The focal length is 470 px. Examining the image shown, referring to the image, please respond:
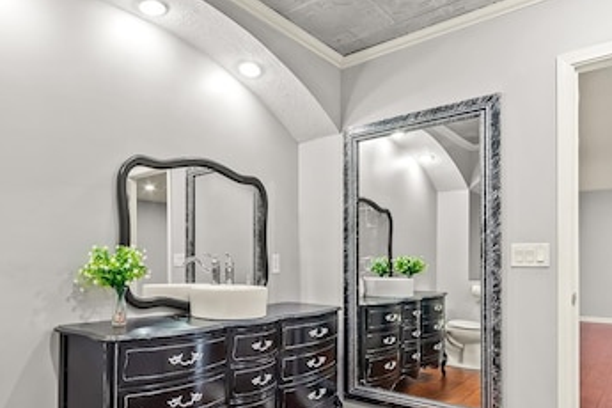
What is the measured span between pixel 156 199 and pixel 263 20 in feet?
4.11

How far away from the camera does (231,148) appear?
303 centimetres

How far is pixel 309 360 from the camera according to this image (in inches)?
109

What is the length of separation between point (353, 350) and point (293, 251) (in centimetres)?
83

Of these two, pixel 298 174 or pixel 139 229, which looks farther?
pixel 298 174

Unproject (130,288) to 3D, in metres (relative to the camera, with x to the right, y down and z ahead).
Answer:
(-0.92, 0.44, 2.33)

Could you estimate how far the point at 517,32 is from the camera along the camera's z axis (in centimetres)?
287

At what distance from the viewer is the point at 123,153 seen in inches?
93.1

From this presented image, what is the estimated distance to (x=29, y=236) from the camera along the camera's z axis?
6.37ft

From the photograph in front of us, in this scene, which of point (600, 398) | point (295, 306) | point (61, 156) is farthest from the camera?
point (600, 398)

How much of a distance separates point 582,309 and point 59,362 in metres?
9.55

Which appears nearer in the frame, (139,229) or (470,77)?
(139,229)

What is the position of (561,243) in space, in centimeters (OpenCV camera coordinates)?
(127, 22, 255)

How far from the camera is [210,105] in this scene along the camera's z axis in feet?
9.50

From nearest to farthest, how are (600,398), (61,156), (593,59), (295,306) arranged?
(61,156) < (593,59) < (295,306) < (600,398)

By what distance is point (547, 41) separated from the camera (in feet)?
9.10

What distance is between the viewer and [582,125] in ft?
18.0

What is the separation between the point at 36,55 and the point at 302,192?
2.03 meters

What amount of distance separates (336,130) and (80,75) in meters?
1.80

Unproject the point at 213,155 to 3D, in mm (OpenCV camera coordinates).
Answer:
(-586, -288, 2896)

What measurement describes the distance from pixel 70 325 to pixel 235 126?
5.27 feet

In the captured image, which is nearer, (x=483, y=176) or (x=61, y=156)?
(x=61, y=156)

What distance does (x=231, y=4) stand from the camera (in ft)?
8.82
